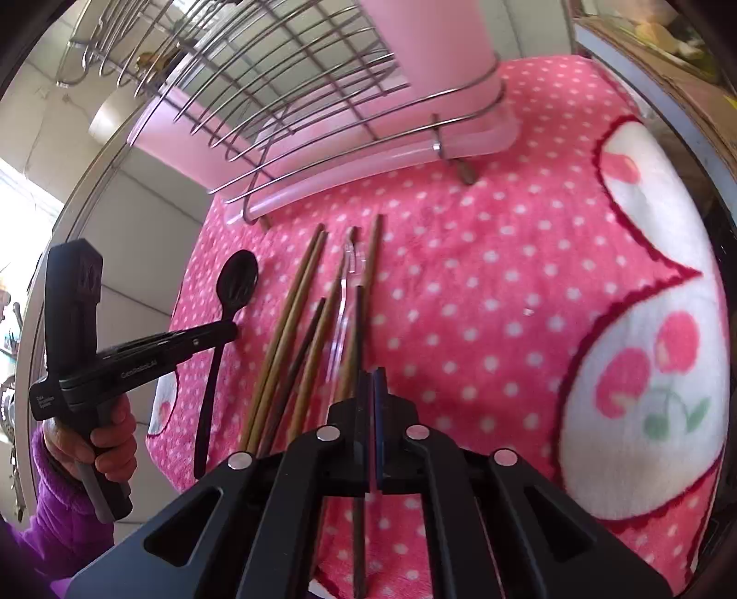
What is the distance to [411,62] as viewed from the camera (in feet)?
0.35

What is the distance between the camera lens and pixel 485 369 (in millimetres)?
124

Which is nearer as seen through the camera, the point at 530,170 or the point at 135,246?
the point at 530,170

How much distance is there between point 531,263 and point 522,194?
4.8 cm

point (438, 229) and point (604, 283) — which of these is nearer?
point (604, 283)

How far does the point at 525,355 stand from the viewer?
11.6cm

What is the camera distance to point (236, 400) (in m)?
0.20

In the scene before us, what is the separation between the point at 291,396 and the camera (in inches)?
6.82

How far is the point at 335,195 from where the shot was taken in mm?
223

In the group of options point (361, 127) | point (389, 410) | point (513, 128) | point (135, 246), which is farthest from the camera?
point (135, 246)

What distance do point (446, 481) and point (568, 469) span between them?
7.9 centimetres

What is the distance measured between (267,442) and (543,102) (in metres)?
0.32

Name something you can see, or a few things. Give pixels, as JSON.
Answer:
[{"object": "clear plastic utensil", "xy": [341, 317]}]

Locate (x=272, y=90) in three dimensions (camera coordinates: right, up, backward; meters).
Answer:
(-0.331, 0.732, -0.732)

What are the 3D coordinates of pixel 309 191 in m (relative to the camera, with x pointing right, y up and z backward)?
(-0.044, 0.082, -0.195)

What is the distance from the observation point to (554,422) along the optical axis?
9.9cm

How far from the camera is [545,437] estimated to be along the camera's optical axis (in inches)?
3.90

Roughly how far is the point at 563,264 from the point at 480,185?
0.07 meters
